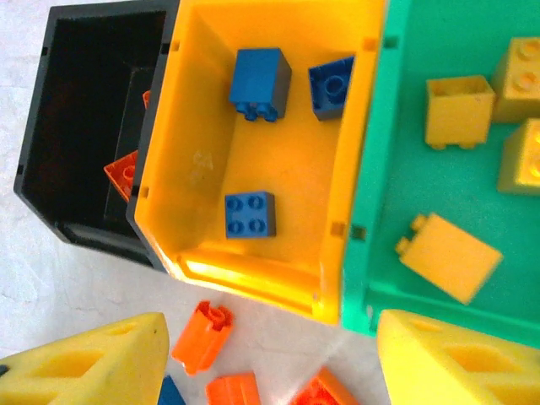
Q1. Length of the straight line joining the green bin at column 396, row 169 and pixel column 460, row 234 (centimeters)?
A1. 6.0 cm

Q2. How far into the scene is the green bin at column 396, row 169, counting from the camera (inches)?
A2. 8.5 in

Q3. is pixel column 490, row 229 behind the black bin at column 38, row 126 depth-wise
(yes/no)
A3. no

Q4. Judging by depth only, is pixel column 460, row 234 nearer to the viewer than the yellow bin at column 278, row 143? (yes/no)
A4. yes

